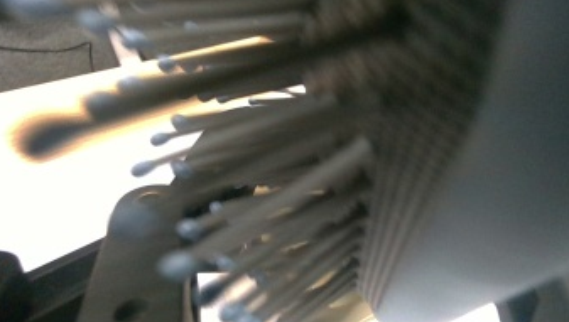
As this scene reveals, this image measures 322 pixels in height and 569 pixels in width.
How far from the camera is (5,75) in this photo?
1.201m

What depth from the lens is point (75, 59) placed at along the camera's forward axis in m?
1.270

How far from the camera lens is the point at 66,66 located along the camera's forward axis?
1.248 meters

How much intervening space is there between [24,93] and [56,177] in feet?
0.357

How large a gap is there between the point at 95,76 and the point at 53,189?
0.127 metres

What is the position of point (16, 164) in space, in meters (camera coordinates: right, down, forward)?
(-0.169, 0.002, 0.242)

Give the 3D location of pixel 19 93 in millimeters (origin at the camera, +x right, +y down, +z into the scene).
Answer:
(-205, -53, 298)

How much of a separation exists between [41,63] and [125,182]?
1267 millimetres

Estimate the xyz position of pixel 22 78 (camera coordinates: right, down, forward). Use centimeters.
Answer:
(-81.6, -26.0, 120.0)

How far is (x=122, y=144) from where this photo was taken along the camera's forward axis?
0.837ft

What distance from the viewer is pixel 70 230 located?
215 millimetres

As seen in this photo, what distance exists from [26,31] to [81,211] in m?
1.445

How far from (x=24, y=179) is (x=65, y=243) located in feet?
0.180

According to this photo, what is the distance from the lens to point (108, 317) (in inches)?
2.09

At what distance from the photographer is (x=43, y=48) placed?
1290mm

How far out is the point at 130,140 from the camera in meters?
0.258

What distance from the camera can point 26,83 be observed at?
3.898ft

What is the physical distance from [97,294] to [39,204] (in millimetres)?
202
